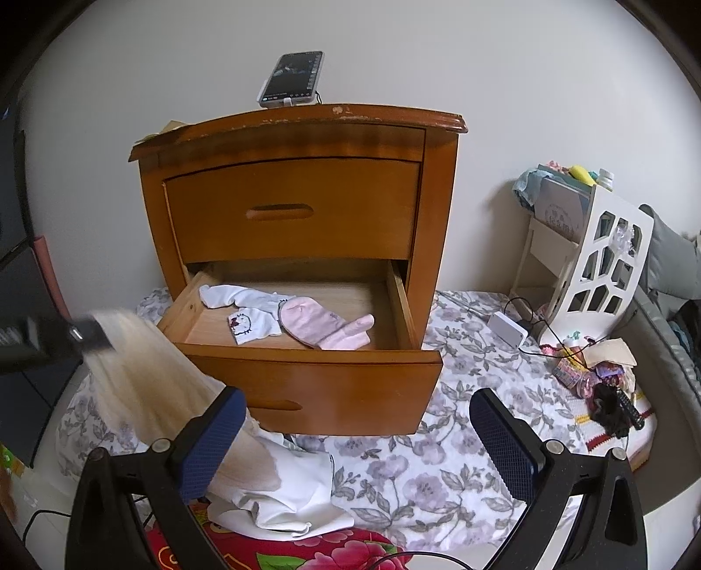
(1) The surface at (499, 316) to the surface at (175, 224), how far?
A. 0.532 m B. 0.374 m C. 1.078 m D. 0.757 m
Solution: D
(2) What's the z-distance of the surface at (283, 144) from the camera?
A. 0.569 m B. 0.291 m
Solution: B
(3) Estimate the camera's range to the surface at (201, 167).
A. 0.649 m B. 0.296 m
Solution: B
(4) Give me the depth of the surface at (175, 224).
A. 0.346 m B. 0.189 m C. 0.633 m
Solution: A
